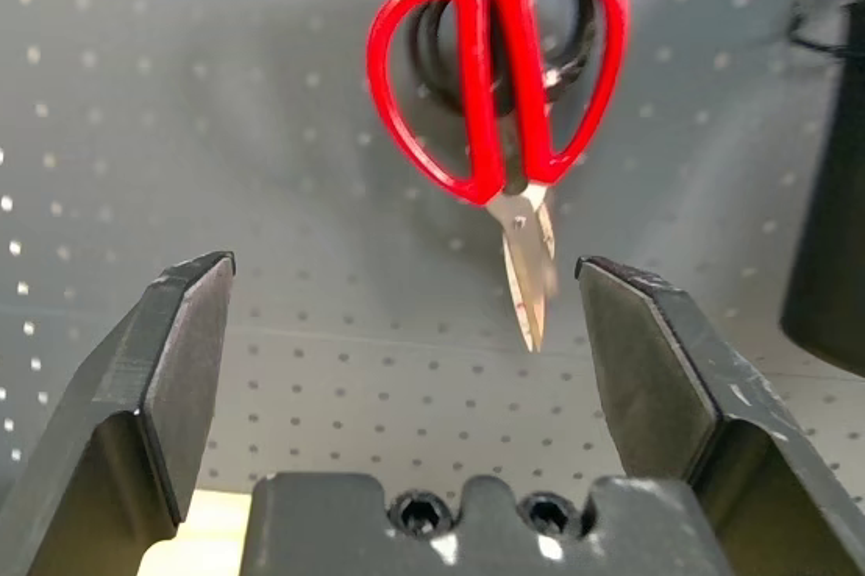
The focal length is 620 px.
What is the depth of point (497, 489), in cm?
6.3
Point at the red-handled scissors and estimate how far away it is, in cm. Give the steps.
Position in the image: (523, 214)
Edges: (372, 91), (582, 152)
Size in pixels = sqrt((582 - 372)^2 + (152 - 91)^2) = 219 px
Physical size ≈ 8.4 cm
Distance = focal length * physical size / size in pixels = 620 * 8.4 / 219 = 23.8 cm
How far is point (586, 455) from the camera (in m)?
0.351
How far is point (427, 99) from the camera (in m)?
0.263
